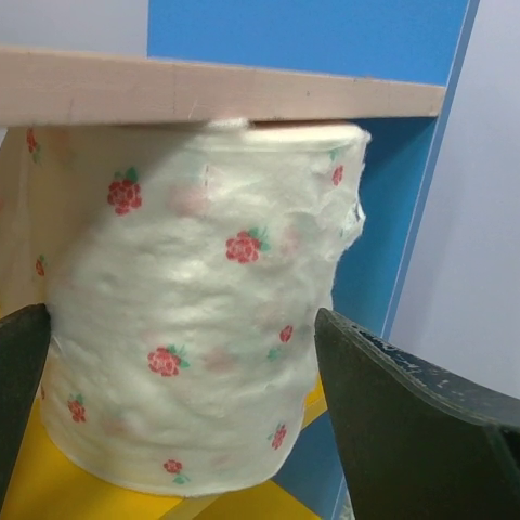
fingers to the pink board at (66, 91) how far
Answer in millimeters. around 86 millimetres
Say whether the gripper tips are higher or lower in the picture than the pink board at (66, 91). lower
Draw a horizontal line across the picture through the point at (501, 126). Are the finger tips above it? no
